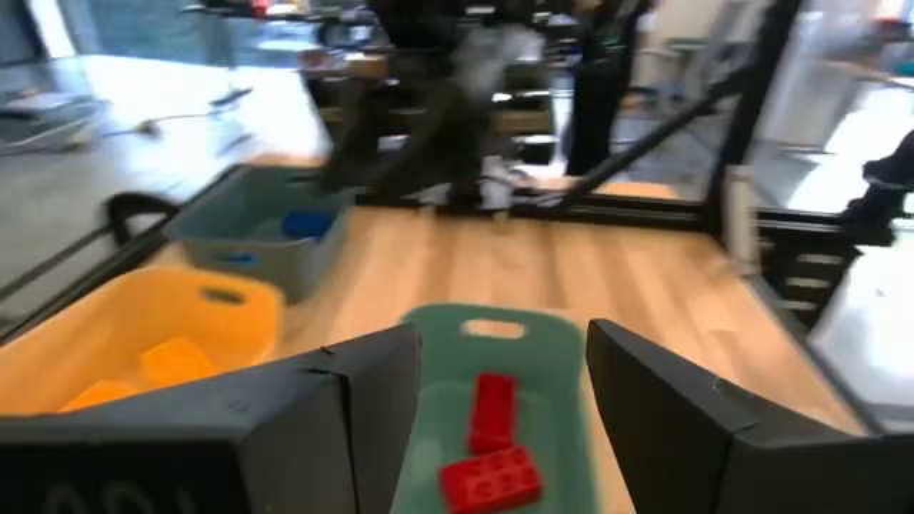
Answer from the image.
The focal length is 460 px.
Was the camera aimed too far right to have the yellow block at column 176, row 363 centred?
Yes.
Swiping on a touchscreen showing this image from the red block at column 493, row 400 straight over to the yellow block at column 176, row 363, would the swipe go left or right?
Left.
